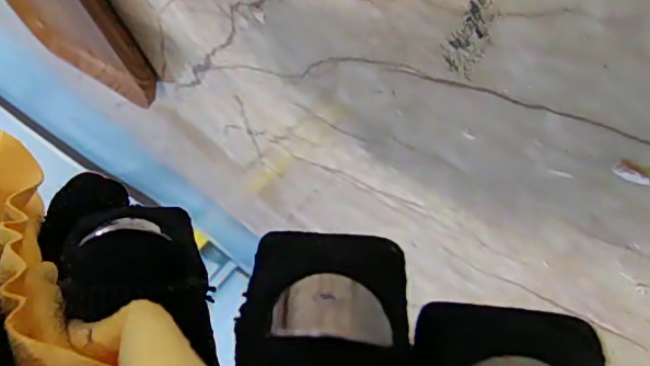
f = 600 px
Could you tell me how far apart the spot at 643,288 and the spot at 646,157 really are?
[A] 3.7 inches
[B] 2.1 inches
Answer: B
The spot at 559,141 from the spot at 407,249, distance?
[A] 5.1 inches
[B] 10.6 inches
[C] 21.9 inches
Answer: A
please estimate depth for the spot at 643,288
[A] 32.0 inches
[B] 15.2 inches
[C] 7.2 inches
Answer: C
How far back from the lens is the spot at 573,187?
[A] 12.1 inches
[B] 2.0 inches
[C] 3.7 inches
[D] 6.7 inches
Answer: D
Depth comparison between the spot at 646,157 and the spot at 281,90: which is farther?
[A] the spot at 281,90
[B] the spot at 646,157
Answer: A
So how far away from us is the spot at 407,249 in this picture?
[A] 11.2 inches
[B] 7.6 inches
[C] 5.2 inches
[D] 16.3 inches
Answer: A
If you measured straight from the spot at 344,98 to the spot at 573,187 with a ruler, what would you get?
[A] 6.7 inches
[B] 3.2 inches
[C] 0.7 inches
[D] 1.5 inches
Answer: B
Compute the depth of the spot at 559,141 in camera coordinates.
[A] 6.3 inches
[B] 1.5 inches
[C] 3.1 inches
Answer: A
